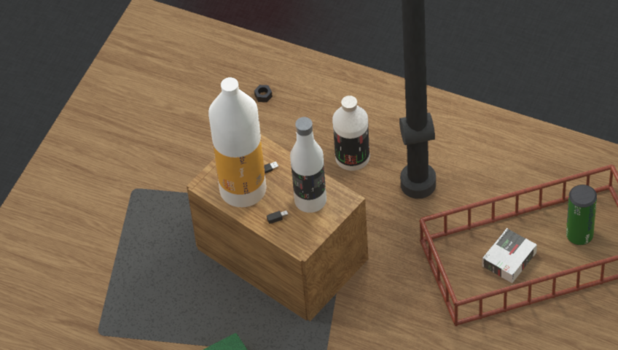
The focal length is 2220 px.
Say the depth of the point at (52, 218).
A: 8.4 ft
B: 14.4 ft
C: 4.9 ft
B

What's the distance to the plug seen at (276, 216) from the camera position?
A: 13.4 ft
B: 4.4 ft
C: 6.4 ft
D: 9.3 ft
A

Distance from camera: which is greater, the point at (200, 99) or the point at (5, 81)?
A: the point at (200, 99)
B: the point at (5, 81)
B

Would the bottle seen at (307, 169) be farther from the viewpoint than the point at (307, 3)?
A: No
B: Yes
A

what depth is the point at (218, 126) at
A: 27.3 ft
B: 39.6 ft
C: 18.8 ft
D: 13.0 ft
D

